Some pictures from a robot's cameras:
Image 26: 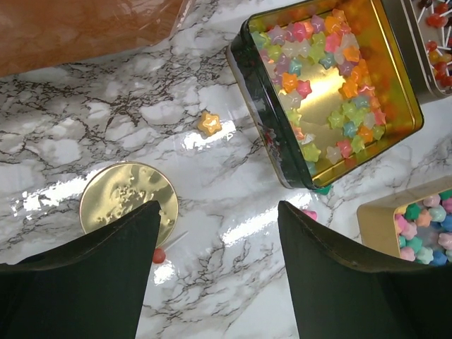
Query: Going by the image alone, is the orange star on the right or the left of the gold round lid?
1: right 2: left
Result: 1
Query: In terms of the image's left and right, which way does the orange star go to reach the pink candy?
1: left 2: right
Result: 2
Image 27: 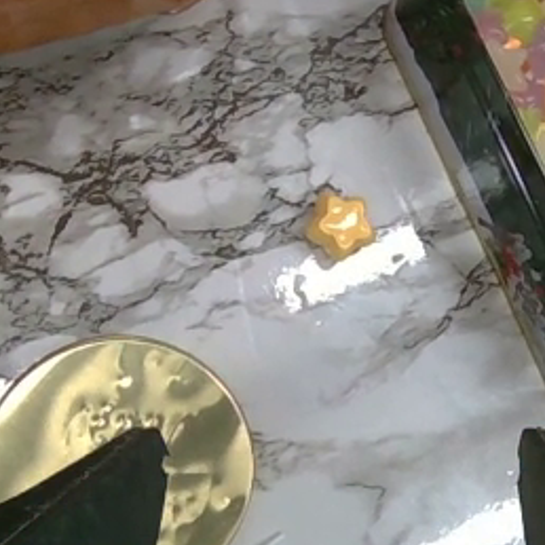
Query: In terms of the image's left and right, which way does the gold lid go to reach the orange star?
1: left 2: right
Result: 2
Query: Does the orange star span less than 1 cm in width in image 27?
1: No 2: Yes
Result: 1
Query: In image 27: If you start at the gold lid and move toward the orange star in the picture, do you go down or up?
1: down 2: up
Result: 2
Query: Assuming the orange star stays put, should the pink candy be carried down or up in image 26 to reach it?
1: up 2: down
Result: 1
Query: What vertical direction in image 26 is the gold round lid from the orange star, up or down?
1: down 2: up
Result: 1
